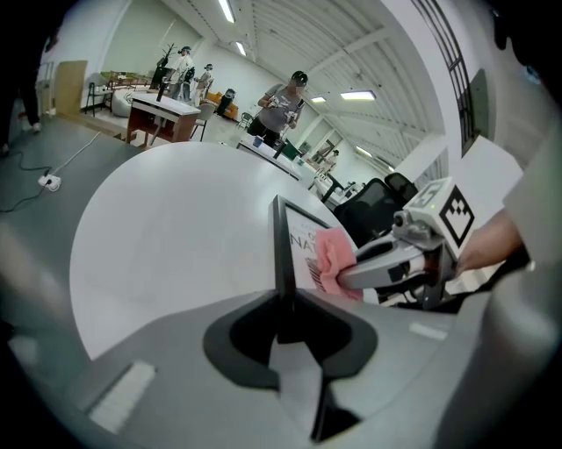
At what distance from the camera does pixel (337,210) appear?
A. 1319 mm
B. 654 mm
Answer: A. 1319 mm
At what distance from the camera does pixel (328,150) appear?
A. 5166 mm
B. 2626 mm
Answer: A. 5166 mm
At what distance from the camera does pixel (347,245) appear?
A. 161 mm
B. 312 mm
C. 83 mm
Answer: A. 161 mm
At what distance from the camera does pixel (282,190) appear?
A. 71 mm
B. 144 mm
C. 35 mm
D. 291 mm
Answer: D. 291 mm
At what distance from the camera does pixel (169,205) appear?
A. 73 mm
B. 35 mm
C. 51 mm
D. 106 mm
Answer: D. 106 mm
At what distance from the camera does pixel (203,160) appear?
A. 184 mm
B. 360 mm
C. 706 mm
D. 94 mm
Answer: A. 184 mm
